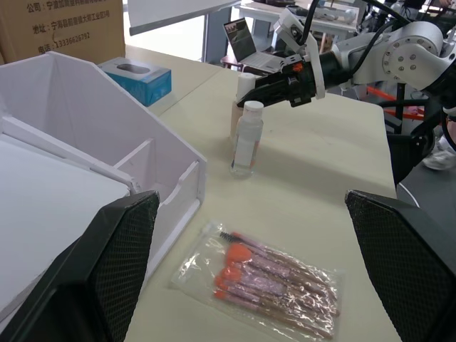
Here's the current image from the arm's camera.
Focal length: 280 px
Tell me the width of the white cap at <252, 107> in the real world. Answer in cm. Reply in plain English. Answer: The white cap at <252, 107> is approximately 2.2 centimetres in width.
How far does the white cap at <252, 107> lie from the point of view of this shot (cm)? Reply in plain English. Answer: Looking through the camera, the white cap at <252, 107> is about 31.9 centimetres away.
